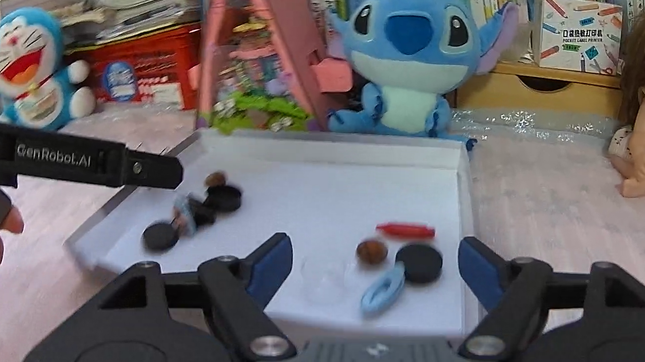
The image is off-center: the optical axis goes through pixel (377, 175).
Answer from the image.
Operator: How is the black disc positioned relative to the camera? Give its x, y, z in m, where the axes are x right, y down, z forward.
Robot: 0.028, 0.077, 0.245
Operator: Give the position of the light blue clip in the camera frame (x right, y down, z forward), in m.
Robot: 0.004, 0.091, 0.226
